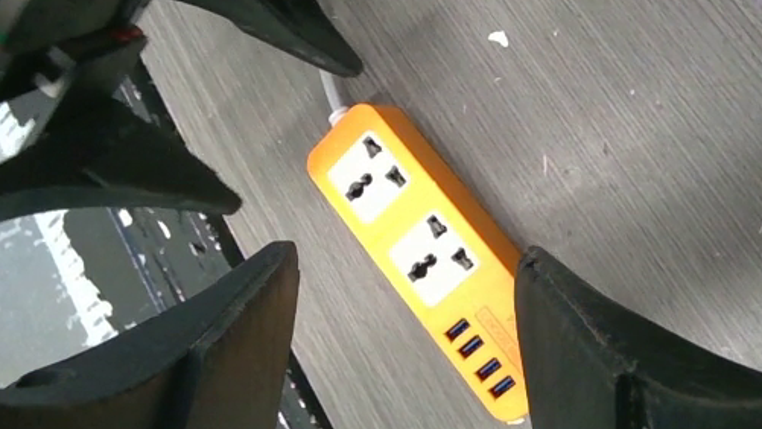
- Guess how far the orange socket strip is from the lens. (Unit: millimeters)
- 298 millimeters
- Is the orange socket strip right of the gripper or left of it?
- right
